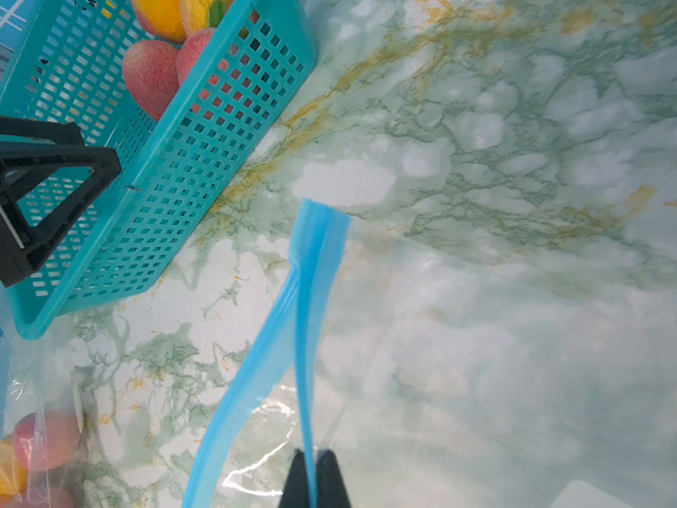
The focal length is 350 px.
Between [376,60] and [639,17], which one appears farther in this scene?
[376,60]

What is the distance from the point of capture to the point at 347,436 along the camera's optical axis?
0.24 m

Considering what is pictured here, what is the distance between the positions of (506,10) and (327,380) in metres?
0.26

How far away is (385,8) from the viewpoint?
28.3cm

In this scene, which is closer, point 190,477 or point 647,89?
point 647,89

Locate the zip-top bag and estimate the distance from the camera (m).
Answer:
[485, 400], 0.215 m

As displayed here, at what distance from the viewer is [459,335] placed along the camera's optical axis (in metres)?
0.23

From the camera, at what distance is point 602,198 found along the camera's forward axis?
0.21m

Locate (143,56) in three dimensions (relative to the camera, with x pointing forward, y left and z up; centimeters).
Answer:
(31.1, 17.8, 16.7)

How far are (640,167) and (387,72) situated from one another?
16.2cm

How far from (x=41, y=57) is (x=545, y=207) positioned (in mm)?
487

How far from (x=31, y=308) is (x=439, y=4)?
38.0 centimetres

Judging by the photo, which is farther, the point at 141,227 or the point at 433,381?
the point at 141,227

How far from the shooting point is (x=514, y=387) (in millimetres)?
211

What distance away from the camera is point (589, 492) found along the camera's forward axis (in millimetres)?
190

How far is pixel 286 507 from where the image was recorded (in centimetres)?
7.0

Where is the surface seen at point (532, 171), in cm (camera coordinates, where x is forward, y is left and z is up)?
(22.5, -11.2, 4.4)

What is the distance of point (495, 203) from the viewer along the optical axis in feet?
0.76
